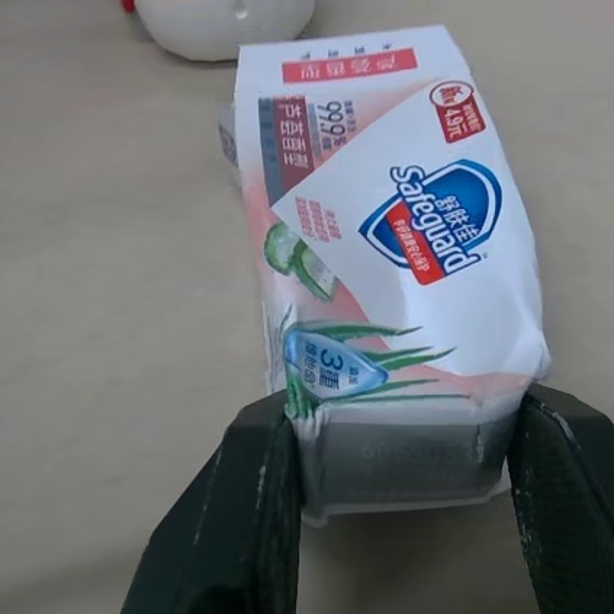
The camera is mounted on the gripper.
the pack at x=383, y=276_width (cm) = 4.8
measured depth of the pack at x=383, y=276 (cm) = 9.7
